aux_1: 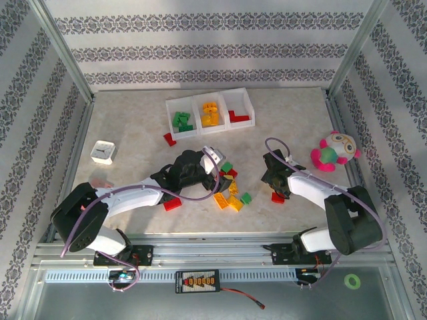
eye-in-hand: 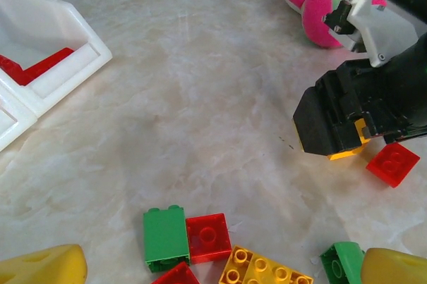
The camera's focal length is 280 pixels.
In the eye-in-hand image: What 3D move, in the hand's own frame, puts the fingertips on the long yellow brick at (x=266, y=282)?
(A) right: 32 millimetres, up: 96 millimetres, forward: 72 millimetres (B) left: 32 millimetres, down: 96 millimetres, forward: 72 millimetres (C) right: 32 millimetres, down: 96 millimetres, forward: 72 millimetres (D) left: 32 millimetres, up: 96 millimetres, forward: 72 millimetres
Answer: C
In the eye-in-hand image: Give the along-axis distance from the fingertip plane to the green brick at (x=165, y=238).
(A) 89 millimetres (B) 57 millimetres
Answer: A
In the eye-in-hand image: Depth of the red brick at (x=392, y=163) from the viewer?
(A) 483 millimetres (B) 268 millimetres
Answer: B
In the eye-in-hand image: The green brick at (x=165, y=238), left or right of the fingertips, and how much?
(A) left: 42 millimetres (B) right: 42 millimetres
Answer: A
